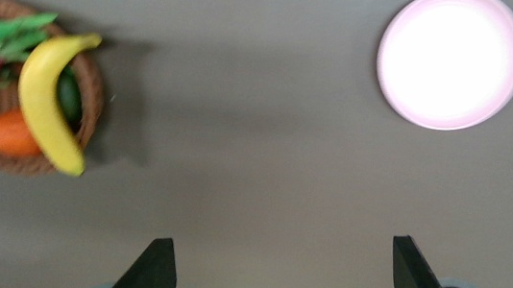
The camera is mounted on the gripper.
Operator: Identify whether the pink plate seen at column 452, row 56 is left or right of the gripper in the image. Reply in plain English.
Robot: Right, as far as I can tell.
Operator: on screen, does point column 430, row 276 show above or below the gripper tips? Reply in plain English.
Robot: In the 2D image, point column 430, row 276 is below the gripper tips.
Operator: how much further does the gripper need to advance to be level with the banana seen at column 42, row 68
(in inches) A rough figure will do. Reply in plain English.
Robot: Around 12 inches forward.
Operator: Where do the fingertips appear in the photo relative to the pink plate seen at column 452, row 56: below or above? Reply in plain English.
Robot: In the photo, the fingertips are below the pink plate seen at column 452, row 56.
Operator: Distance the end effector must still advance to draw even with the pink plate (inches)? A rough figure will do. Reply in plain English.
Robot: 15 inches ahead.
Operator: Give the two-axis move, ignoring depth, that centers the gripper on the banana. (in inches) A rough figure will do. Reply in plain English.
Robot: 12 inches left and 3 inches up in the gripper's own frame.
